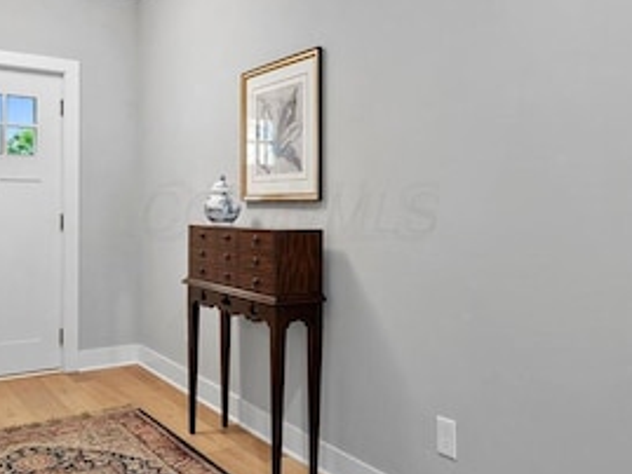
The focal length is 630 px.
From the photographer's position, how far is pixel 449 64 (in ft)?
6.92

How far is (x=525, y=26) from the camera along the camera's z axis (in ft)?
6.11

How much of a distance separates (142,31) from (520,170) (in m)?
3.36

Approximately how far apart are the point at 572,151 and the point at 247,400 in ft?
6.86

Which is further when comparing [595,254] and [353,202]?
[353,202]

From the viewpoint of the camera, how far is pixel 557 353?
183 centimetres

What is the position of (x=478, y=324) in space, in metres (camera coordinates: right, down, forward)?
(0.51, 0.28, 2.06)

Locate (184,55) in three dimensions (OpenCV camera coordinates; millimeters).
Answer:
(-814, -1123, 3820)

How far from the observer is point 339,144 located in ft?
8.57

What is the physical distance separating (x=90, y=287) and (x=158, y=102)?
1365 millimetres

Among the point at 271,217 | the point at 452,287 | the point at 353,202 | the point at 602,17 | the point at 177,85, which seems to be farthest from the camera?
the point at 177,85

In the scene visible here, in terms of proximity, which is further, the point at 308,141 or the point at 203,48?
the point at 203,48

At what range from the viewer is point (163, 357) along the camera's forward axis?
414 cm

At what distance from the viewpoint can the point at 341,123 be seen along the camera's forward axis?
8.50ft

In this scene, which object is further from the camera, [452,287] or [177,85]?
[177,85]

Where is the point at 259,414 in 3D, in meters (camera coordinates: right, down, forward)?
(-0.28, 0.86, 3.13)

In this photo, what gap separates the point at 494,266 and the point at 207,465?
156cm

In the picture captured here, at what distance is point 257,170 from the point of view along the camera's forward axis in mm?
3115

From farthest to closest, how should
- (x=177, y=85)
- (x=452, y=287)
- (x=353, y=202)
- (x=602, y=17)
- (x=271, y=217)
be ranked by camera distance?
(x=177, y=85) > (x=271, y=217) > (x=353, y=202) > (x=452, y=287) > (x=602, y=17)

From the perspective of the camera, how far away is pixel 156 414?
11.3 feet

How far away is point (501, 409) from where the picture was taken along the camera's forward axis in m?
2.00

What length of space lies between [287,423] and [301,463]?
182 mm

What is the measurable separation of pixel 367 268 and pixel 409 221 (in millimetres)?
297
